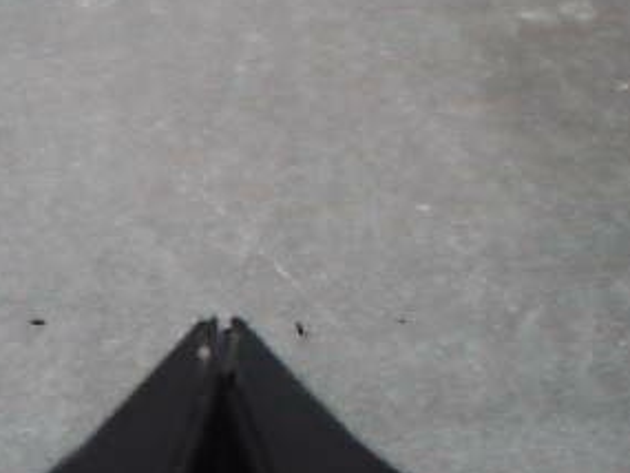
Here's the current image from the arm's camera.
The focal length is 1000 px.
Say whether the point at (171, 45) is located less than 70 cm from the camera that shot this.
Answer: yes
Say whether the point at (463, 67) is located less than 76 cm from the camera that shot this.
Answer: yes
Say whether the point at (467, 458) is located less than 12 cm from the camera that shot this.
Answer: no
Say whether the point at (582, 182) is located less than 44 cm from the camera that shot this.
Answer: yes
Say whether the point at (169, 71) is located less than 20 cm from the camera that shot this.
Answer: no
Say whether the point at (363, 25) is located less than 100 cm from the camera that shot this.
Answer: yes
